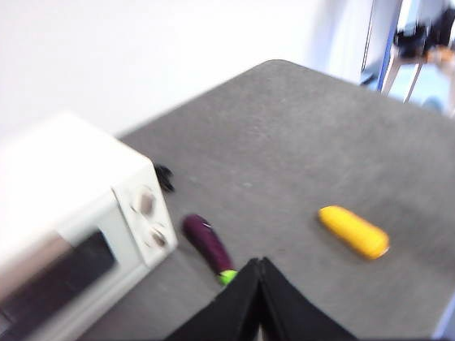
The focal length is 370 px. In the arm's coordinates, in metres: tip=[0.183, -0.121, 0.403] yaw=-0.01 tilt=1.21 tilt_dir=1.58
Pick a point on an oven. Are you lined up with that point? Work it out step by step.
Oven: at (66, 179)
Where the gripper would land if lowered vertically: below the image
Offset right in the image ≈ -0.249 m
Offset up in the image ≈ 0.290 m
Image right, in the arm's axes = (cos(yaw), sin(yaw)) = (cos(-0.01), sin(-0.01)) = (1.000, -0.010)
Image up, in the arm's axes = (-sin(yaw), cos(yaw)) = (0.010, 1.000)
Move = offset right × image right + offset up × image up = -0.249 × (1.000, -0.010) + 0.290 × (0.010, 1.000) = (-0.246, 0.292) m
New position = tip + move = (0.183, -0.121) + (-0.246, 0.292) = (-0.063, 0.171) m
Length of the move = √((-0.246)² + 0.292²) = 0.382 m
Lined up (within 0.02 m)? 0.382 ≥ 0.02, so no
